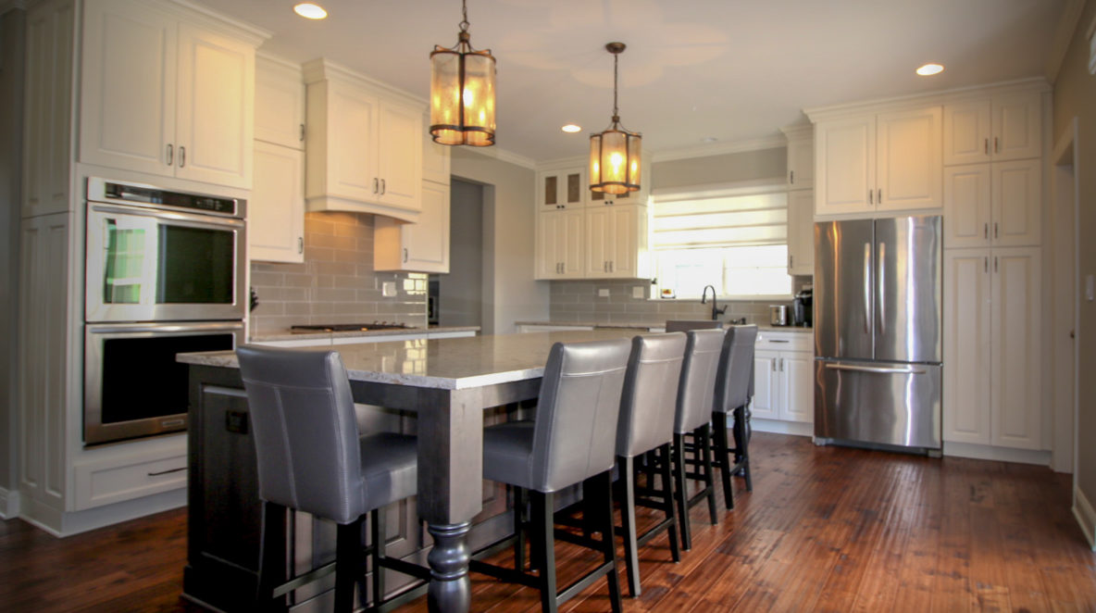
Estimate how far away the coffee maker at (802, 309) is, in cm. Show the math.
Opposite edges: (804, 286), (803, 327)
Actual span ≈ 33.2 cm
Apparent span = √((804 - 803)² + (327 - 286)²) = 41 px
Focal length ≈ 640 px
Distance = focal length · actual span / apparent span = 640 · 33.2 / 41 = 518.2 cm
